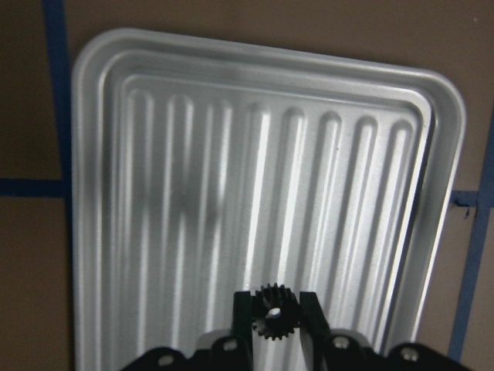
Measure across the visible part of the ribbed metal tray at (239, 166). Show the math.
True size ≈ 21.9 cm
Edge pixels: (73, 200), (447, 200)
Size in pixels = 447 - 73 = 374 px
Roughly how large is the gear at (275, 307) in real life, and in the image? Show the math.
True size ≈ 2.3 cm
Edge pixels: (275, 284), (275, 338)
Size in pixels = 338 - 284 = 54 px
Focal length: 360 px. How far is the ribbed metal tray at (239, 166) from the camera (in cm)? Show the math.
Depth = focal length × true size / size in pixels = 360 × 21.9 / 374 = 21.1 cm
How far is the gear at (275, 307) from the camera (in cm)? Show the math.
Depth = focal length × true size / size in pixels = 360 × 2.3 / 54 = 15.3 cm
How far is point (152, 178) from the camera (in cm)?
20.6
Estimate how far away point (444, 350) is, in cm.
25.3
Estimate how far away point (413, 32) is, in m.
0.20
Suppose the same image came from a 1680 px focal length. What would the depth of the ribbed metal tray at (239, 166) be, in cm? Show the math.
Depth = focal length × true size / size in pixels = 1680 × 21.9 / 374 = 98.4 cm
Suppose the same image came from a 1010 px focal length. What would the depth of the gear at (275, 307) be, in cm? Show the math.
Depth = focal length × true size / size in pixels = 1010 × 2.3 / 54 = 43.0 cm
